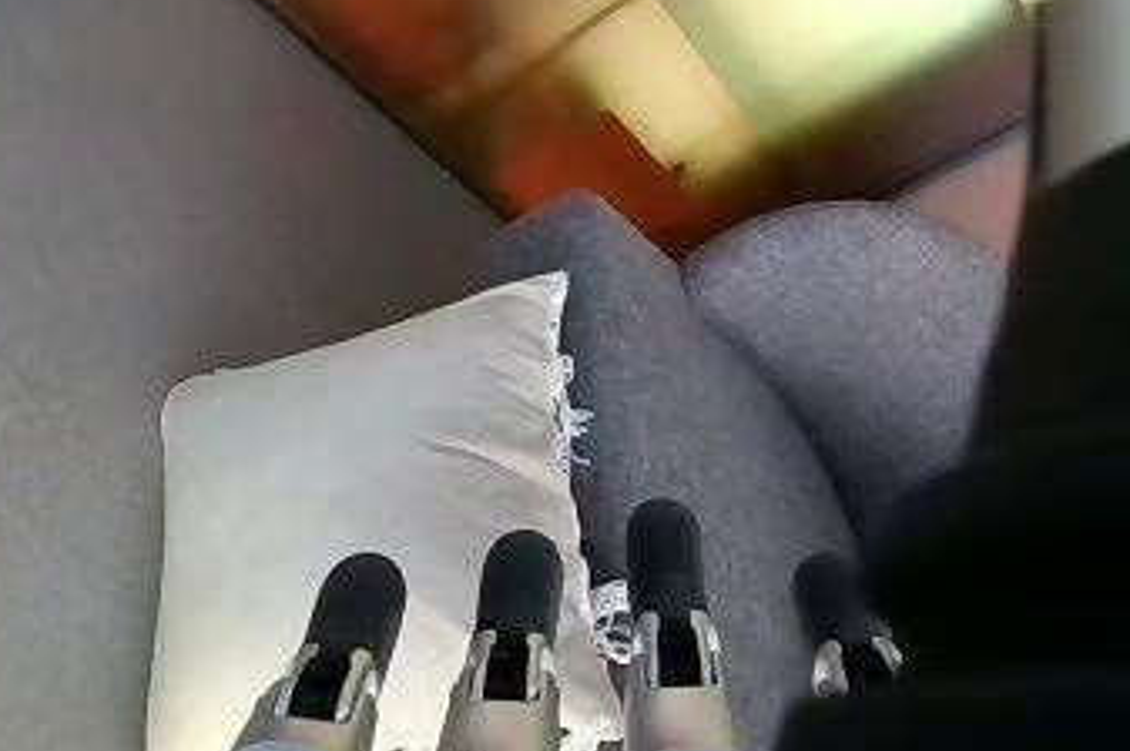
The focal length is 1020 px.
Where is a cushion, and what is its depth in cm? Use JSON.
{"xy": [407, 444], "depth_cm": 80.5}
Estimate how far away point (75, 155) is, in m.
1.05
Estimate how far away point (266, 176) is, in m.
1.30
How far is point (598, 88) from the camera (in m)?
1.66
